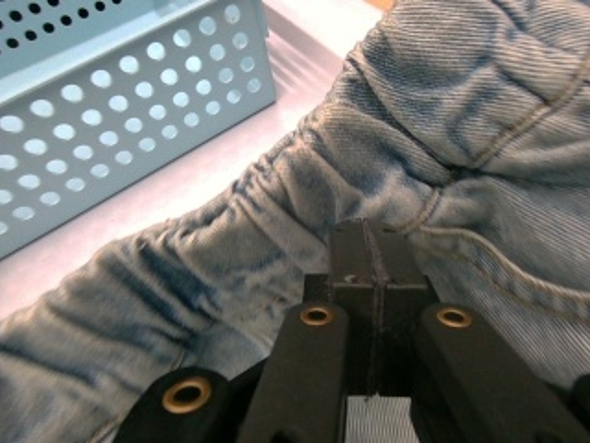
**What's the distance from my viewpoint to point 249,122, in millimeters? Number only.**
270

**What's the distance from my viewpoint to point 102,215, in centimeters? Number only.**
24.7

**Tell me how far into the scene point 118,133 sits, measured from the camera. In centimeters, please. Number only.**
22.6

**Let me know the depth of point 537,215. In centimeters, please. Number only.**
11.0

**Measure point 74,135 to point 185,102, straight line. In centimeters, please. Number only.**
6.0

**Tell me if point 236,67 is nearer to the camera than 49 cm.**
Yes

